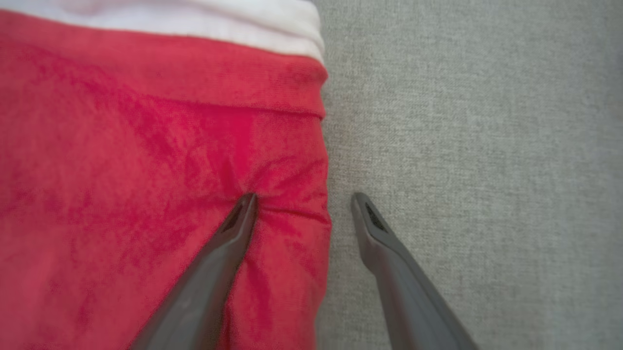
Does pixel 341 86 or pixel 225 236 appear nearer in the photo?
pixel 225 236

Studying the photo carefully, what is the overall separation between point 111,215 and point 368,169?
0.369 ft

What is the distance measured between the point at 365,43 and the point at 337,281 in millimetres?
110

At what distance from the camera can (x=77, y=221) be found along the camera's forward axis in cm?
9.7

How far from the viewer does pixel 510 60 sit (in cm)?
10.9

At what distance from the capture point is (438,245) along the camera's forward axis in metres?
0.094

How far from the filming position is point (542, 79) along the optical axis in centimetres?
10.7

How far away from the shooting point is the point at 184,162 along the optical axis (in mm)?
102

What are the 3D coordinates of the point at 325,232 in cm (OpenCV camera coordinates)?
(0.6, 1.6, 9.5)

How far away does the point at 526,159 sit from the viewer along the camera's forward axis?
0.100 meters

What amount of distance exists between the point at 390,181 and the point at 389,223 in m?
0.018

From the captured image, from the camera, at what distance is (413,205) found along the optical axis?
0.097 metres

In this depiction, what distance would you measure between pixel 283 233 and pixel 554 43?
16.4 centimetres

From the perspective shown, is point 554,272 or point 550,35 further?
point 550,35

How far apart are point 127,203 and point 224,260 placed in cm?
5.9

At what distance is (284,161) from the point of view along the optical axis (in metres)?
0.097

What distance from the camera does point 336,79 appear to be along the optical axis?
0.355 feet

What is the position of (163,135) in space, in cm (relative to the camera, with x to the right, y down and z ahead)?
(-6.5, -2.5, 10.2)

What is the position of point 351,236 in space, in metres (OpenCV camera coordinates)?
(0.016, 0.018, 0.097)
